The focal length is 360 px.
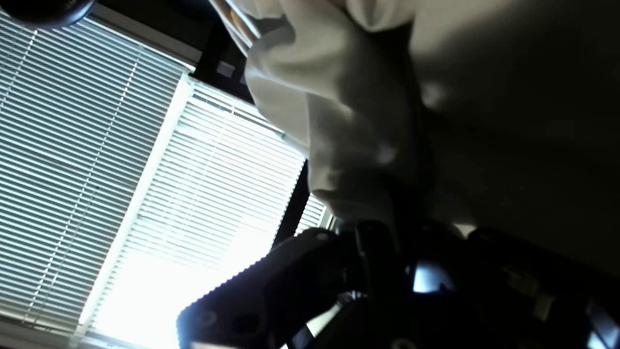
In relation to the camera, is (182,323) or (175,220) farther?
(175,220)

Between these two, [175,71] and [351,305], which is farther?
[175,71]

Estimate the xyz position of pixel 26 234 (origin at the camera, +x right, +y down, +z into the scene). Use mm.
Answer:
(-1047, 214, 1301)

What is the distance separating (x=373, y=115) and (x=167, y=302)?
150.6 centimetres

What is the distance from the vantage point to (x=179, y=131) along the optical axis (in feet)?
4.83

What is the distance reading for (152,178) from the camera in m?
1.43

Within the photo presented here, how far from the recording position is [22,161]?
1.31m

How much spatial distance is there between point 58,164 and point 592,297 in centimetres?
161.9

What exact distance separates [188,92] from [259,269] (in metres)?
1.51

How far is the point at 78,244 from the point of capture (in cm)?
134.0

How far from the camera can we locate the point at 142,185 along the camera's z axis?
4.612 ft

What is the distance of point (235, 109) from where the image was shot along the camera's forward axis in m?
1.53

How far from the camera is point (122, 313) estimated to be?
4.506ft

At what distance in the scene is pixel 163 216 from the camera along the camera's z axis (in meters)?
1.43

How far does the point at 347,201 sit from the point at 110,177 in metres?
1.47

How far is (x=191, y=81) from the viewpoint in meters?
1.48

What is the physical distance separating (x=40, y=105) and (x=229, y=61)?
725 mm

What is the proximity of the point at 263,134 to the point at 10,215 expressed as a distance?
978 millimetres

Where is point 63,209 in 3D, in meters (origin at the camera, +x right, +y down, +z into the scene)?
(-0.934, 0.125, 1.335)

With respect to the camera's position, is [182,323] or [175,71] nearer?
[182,323]

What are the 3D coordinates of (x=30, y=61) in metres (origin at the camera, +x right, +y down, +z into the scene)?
(-1.069, -0.432, 1.346)
